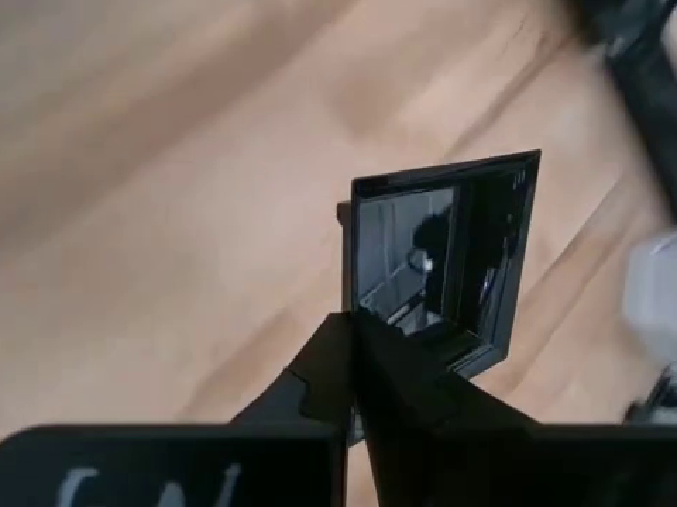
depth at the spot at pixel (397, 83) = 31.8 centimetres.
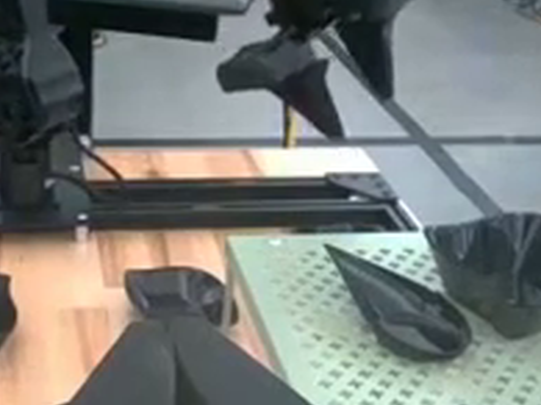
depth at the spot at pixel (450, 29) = 445.7 centimetres.
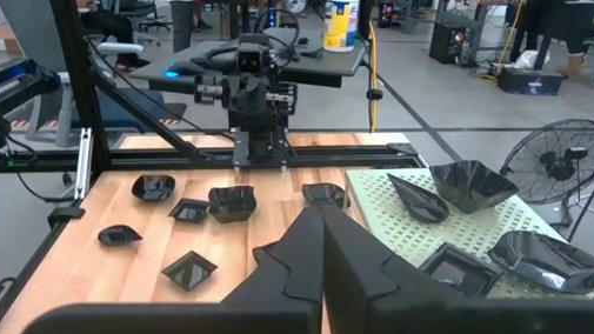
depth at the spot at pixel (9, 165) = 81.8 centimetres.
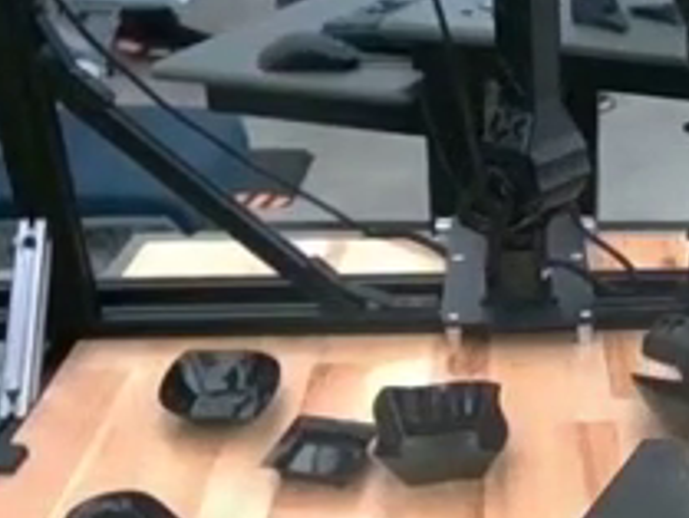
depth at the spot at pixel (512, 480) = 69.6 centimetres.
